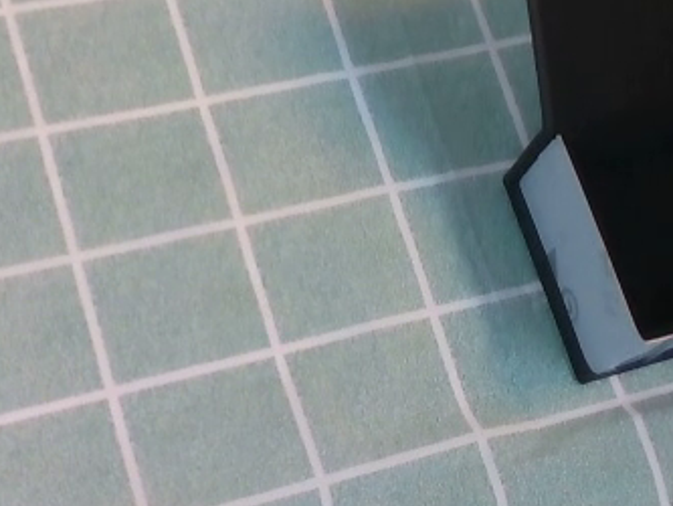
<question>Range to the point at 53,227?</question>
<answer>33.5 cm</answer>
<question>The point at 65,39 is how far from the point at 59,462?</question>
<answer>12.4 cm</answer>
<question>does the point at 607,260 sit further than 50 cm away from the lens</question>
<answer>no</answer>
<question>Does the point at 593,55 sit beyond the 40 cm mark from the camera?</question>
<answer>no</answer>
